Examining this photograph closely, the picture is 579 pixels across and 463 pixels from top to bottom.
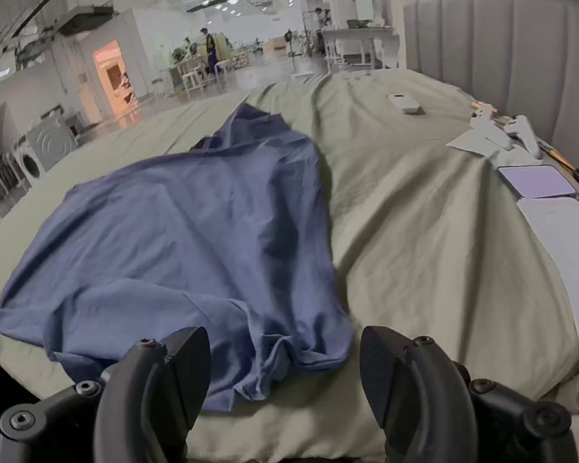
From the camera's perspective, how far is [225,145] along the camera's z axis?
0.437 meters

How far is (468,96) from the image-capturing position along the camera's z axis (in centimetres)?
51.0

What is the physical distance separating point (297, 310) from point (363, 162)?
0.239m

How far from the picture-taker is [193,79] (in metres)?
4.218

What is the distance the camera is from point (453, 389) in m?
0.057

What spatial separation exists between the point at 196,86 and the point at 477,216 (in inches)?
220.06

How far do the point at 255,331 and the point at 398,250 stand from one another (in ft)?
0.487

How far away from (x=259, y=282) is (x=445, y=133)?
16.74 inches

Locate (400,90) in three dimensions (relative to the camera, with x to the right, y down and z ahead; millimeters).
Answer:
(329, -413, 590)

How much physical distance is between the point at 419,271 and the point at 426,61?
918 millimetres

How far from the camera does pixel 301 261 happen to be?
0.744 feet

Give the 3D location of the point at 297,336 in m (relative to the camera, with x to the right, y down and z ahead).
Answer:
(0.006, 0.079, 0.172)

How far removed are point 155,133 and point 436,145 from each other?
30.96 inches

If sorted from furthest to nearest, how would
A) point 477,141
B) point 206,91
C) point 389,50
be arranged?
point 206,91 > point 389,50 > point 477,141

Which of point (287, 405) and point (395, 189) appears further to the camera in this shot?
point (395, 189)

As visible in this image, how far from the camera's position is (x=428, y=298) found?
17.5 centimetres

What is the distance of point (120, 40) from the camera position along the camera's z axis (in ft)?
14.376

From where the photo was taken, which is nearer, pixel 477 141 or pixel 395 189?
pixel 395 189

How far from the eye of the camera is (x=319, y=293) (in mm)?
195

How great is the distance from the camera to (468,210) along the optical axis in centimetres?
23.0

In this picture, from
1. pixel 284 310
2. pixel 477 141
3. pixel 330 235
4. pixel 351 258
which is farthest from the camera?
pixel 477 141

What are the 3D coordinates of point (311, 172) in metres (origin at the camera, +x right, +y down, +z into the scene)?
(0.029, -0.078, 0.313)

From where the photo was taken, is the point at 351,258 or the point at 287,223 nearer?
the point at 351,258
